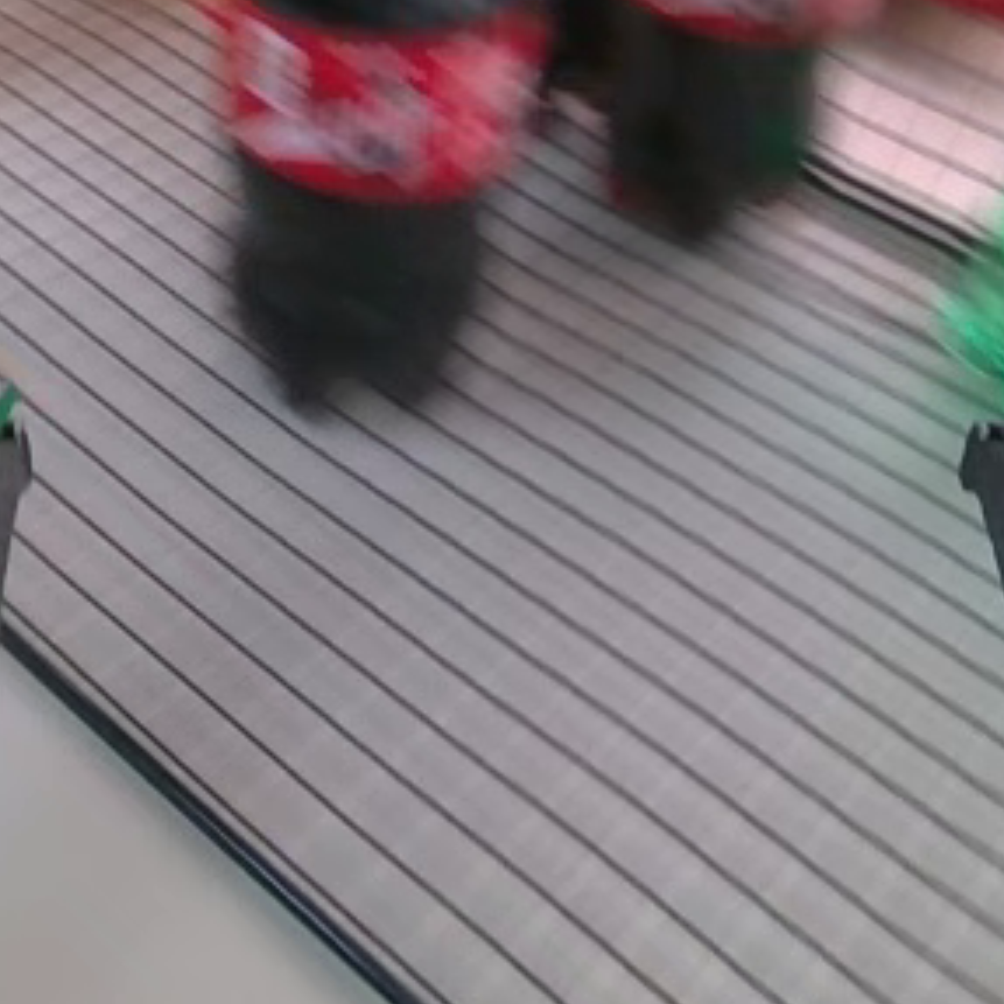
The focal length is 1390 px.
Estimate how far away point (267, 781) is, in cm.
25.3
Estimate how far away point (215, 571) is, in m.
0.290
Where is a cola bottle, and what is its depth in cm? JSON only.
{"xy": [379, 26], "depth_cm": 25.6}
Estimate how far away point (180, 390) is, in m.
0.330
